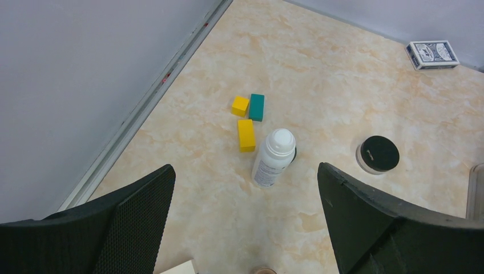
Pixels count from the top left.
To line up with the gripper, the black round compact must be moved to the left in this image.
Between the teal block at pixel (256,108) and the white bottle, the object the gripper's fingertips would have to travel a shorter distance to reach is the white bottle.
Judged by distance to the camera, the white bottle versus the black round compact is closer.
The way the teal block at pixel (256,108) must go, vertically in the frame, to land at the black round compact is down.
